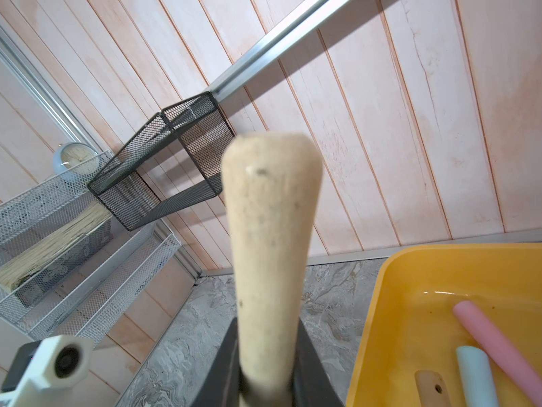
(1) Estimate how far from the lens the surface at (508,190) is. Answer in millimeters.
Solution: 330
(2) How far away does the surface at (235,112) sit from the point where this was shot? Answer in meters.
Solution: 0.457
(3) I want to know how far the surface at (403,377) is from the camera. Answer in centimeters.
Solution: 26.3
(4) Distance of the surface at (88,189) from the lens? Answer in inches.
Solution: 20.7
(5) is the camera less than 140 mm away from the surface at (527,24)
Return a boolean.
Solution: false
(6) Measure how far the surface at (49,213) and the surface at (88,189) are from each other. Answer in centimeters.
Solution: 9.0
